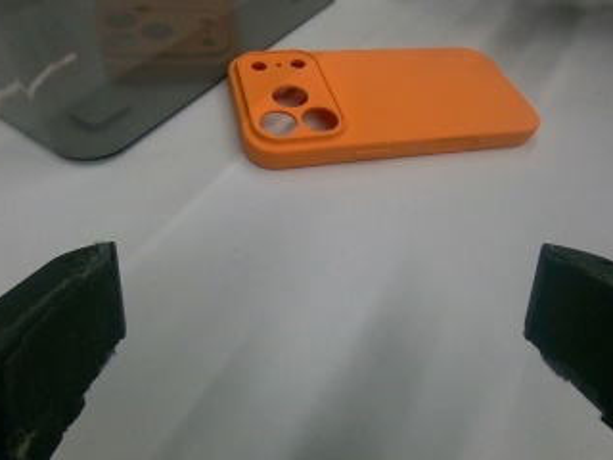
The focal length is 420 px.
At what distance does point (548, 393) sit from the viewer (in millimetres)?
147

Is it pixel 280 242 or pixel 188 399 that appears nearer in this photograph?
pixel 188 399

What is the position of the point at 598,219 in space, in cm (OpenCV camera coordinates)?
(13.7, -0.5, 20.0)

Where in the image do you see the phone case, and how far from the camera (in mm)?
(380,104), 209 mm

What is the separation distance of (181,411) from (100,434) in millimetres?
24

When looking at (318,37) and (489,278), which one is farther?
(318,37)

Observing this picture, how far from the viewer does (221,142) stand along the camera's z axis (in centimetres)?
19.6

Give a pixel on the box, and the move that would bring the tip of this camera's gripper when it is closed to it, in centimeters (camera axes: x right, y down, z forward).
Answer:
(73, 66), offset (-12.7, -9.4, 9.9)

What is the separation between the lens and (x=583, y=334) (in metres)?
0.07

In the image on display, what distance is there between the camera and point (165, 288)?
14.9 cm

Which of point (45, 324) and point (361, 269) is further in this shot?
point (361, 269)

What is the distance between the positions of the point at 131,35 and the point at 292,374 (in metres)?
0.21

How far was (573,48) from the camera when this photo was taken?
294mm

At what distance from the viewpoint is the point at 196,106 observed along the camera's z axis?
209mm

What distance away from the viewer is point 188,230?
16.5cm

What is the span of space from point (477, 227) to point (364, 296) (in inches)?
2.60

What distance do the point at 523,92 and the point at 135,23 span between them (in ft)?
0.78

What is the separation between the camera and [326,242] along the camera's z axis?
0.17 m

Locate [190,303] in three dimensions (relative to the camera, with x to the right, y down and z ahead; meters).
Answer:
(-0.042, 0.026, 0.147)
